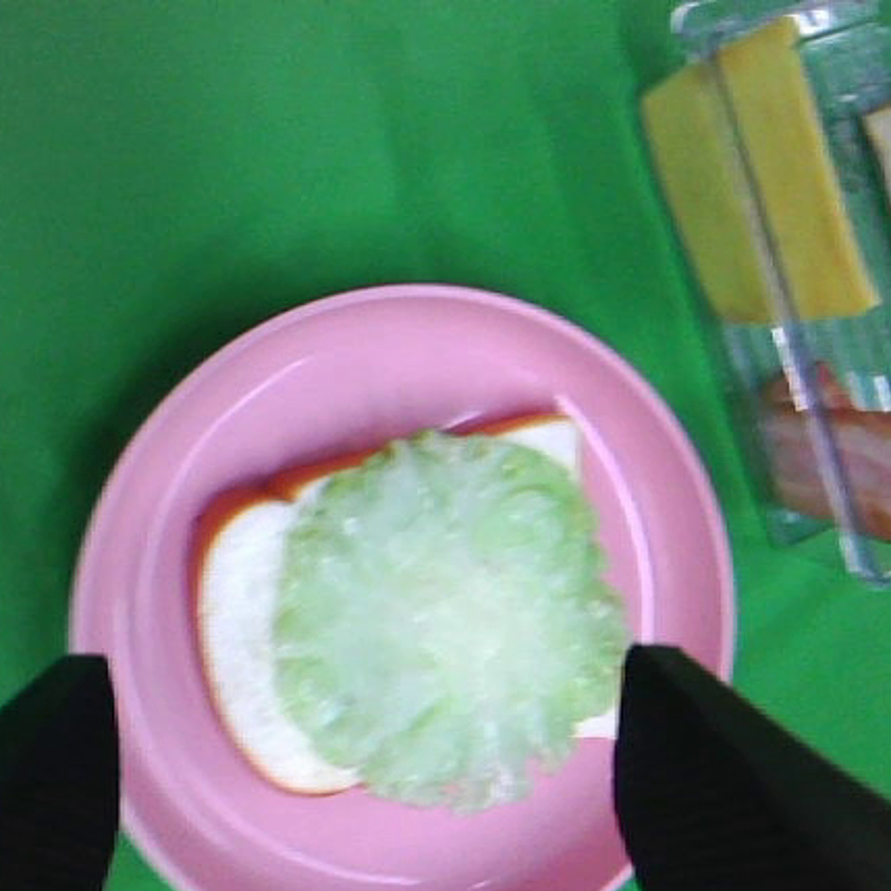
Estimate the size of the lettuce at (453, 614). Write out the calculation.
Physical size ≈ 11.4 cm
Edges: (432, 804), (473, 436)
Size in pixels = √((473 − 432)² + (804 − 436)²) = 370 px
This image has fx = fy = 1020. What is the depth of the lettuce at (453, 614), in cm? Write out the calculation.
Depth = focal length × physical size / size in pixels = 1020 × 11.4 / 370 = 31.4 cm
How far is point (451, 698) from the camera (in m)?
0.311
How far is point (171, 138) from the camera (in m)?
0.306
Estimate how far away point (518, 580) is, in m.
0.315
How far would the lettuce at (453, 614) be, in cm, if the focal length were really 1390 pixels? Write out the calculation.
Depth = focal length × physical size / size in pixels = 1390 × 11.4 / 370 = 42.8 cm
